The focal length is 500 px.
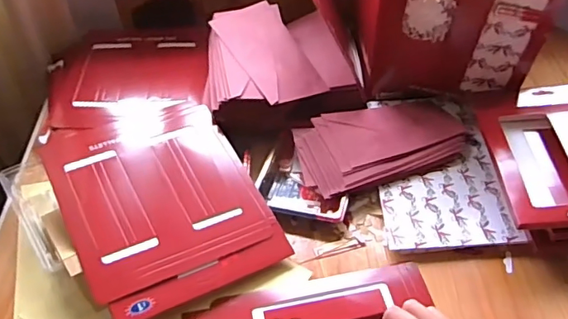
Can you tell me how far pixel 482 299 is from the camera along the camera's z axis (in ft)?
1.631

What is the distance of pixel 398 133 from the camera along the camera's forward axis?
24.90 inches

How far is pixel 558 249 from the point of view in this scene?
20.81 inches

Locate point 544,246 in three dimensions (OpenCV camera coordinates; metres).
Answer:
(0.294, 0.098, 0.532)

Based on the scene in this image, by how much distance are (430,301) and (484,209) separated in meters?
0.141

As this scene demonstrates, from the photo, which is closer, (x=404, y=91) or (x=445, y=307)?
(x=445, y=307)

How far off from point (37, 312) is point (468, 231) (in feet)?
1.543

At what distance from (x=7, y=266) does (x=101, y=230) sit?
0.400ft

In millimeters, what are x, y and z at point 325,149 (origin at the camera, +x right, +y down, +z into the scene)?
(52, -10, 607)

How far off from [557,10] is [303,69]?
1.656ft

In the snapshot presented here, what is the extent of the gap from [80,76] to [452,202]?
1.828ft

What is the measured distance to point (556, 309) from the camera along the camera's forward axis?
48.1 centimetres

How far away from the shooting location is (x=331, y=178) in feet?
1.928

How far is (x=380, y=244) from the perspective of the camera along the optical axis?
556 millimetres

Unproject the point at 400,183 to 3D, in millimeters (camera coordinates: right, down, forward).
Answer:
(145, 31, 603)

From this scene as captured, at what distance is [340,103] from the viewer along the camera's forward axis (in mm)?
643

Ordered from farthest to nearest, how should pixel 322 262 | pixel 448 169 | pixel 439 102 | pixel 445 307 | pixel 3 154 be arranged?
pixel 3 154 → pixel 439 102 → pixel 448 169 → pixel 322 262 → pixel 445 307

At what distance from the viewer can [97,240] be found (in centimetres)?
52.4

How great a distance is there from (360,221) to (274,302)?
14.5 cm

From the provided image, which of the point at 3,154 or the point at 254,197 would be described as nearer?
the point at 254,197

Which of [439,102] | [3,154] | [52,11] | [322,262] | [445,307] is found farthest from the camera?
[3,154]

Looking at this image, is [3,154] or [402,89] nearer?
[402,89]

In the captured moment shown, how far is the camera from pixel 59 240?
0.551 m
